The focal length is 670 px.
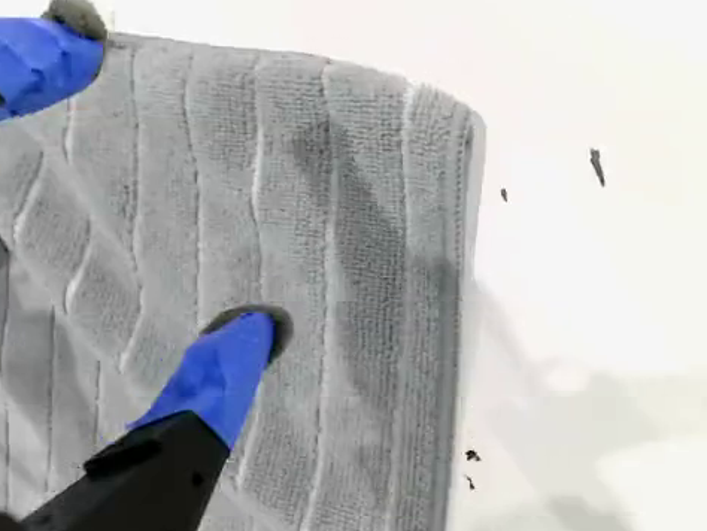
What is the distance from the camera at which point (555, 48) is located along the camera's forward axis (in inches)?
6.38

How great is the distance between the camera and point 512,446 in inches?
7.44

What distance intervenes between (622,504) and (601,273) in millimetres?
61

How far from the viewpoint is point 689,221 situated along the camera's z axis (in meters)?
0.16

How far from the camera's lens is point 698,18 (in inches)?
5.96

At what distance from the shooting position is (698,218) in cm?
16.1

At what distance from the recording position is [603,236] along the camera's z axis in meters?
0.17

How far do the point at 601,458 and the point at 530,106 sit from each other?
0.301 ft

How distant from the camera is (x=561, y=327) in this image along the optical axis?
0.583 ft

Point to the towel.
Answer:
(321, 267)

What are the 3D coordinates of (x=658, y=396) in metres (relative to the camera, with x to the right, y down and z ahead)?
(0.074, 0.032, 0.171)

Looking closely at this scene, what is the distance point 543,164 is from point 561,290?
0.03 m

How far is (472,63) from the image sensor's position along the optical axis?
0.17 meters

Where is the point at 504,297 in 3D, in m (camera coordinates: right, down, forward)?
(0.040, 0.008, 0.182)

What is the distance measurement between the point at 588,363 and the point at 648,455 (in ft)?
0.09
